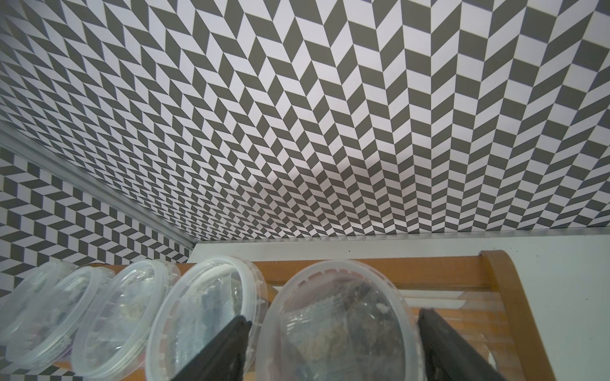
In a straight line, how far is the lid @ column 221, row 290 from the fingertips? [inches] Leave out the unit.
2.8
